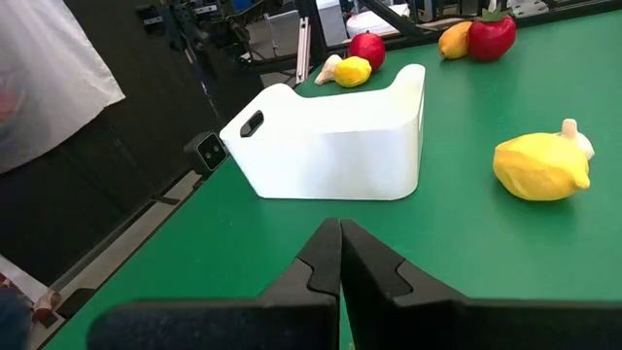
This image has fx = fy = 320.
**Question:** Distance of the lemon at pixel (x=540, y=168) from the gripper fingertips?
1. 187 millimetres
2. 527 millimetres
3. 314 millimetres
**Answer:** 1. 187 millimetres

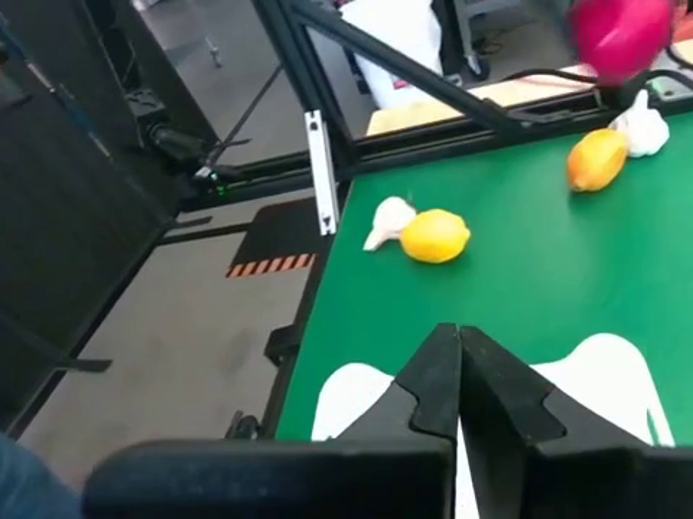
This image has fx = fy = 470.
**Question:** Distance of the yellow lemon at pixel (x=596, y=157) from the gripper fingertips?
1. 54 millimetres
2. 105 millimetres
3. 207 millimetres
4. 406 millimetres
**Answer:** 4. 406 millimetres

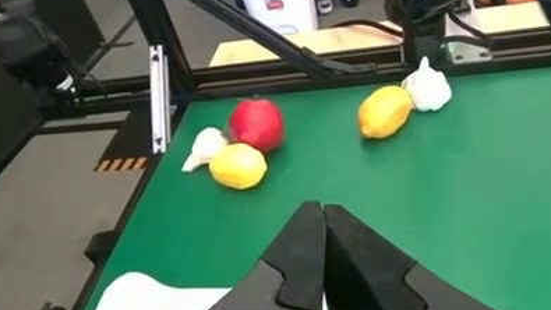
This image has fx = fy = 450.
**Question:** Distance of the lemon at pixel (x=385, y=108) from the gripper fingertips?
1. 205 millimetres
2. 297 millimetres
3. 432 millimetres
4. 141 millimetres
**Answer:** 3. 432 millimetres

